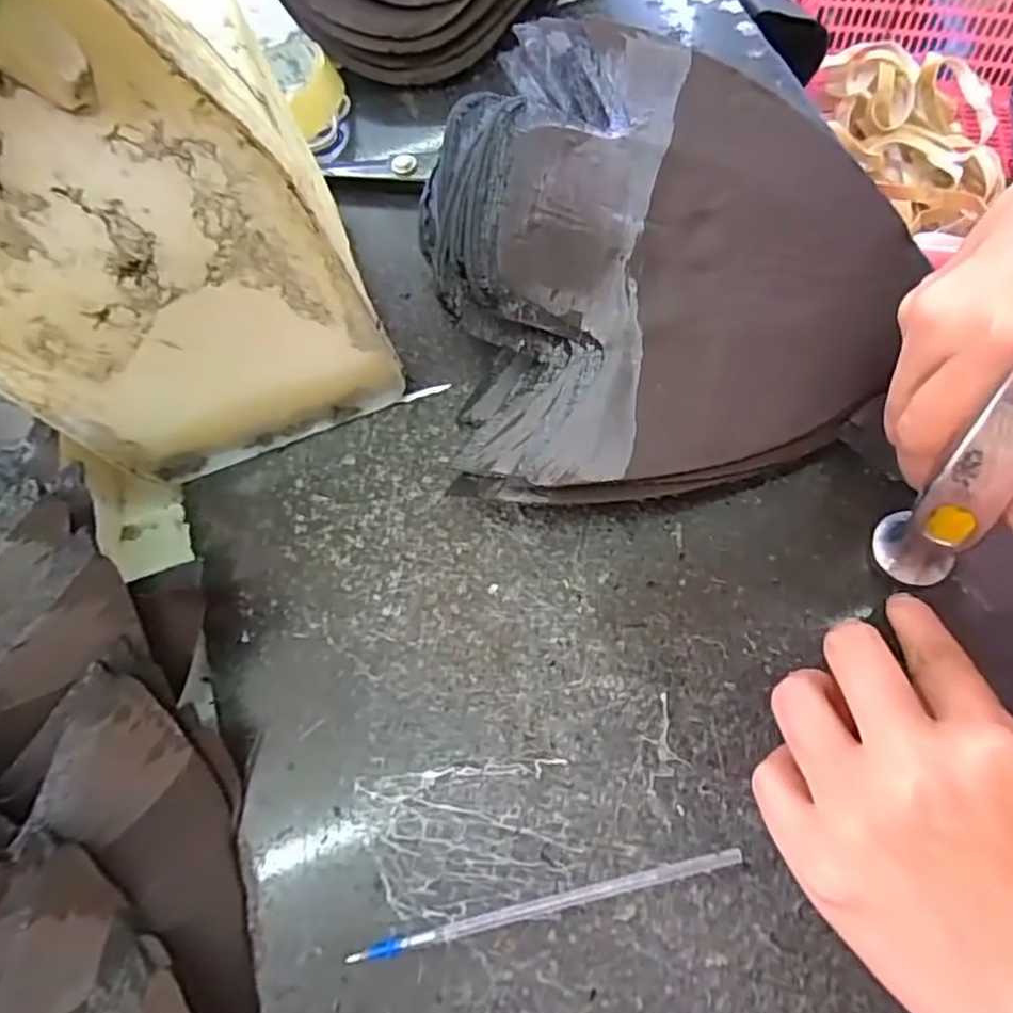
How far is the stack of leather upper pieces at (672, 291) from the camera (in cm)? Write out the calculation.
Edges: (425, 259), (926, 263)
Physical span across the view: about 20.9 cm
Span in pixels = sqrt((926 - 425)^2 + (263 - 259)^2) = 501 px
Focal length: about 700 px
Distance = focal length * physical span / span in pixels = 700 * 20.9 / 501 = 29.2 cm
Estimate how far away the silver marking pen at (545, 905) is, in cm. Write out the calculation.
Edges: (345, 960), (742, 855)
Physical span across the view: about 13.1 cm
Span in pixels = sqrt((742 - 345)^2 + (960 - 855)^2) = 411 px
Distance = focal length * physical span / span in pixels = 700 * 13.1 / 411 = 22.3 cm
